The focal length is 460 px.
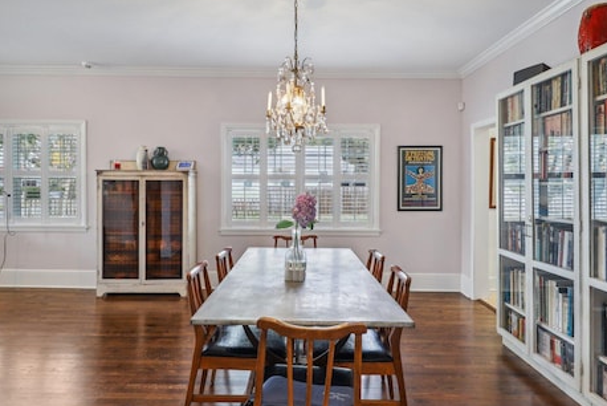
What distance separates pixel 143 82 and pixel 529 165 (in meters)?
4.25

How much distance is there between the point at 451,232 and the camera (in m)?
5.58

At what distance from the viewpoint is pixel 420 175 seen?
18.1 feet

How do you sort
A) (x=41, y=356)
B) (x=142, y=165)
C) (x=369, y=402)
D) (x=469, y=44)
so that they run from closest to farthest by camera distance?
(x=369, y=402), (x=41, y=356), (x=469, y=44), (x=142, y=165)

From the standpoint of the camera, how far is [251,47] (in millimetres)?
4424

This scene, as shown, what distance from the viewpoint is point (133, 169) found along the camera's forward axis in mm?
5346

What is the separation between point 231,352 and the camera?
95.4 inches

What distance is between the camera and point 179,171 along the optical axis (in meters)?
5.06

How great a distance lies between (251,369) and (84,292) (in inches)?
145

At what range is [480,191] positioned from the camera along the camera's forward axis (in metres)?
5.12

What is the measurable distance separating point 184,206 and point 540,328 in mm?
3579

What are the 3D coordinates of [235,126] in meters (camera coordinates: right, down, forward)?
(-0.82, -0.91, 5.45)

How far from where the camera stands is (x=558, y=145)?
9.63 feet

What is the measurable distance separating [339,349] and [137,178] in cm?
352

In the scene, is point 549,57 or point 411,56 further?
point 411,56

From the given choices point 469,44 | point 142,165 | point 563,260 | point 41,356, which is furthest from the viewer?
point 142,165

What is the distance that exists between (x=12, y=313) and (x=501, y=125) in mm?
4748

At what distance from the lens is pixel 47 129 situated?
5.42 meters

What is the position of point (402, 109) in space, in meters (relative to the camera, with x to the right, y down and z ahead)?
(1.18, -1.13, 5.49)

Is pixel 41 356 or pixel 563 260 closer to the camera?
pixel 563 260

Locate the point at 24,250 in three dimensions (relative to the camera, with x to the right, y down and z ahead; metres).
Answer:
(-3.30, 0.55, 5.45)

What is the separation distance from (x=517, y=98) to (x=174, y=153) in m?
3.73

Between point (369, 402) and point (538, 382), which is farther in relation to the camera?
point (538, 382)
